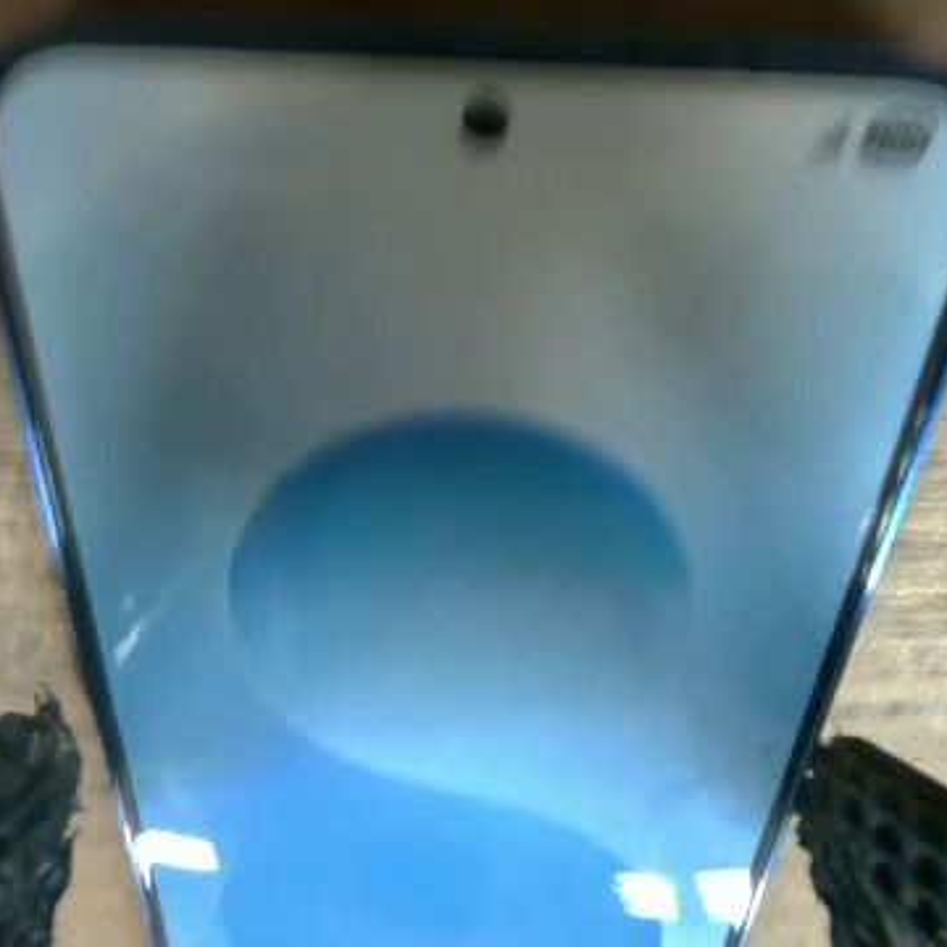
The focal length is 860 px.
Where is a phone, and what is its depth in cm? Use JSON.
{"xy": [487, 311], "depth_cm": 7.2}
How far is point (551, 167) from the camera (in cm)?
6.7
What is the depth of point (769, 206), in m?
0.07
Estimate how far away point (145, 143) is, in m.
0.07
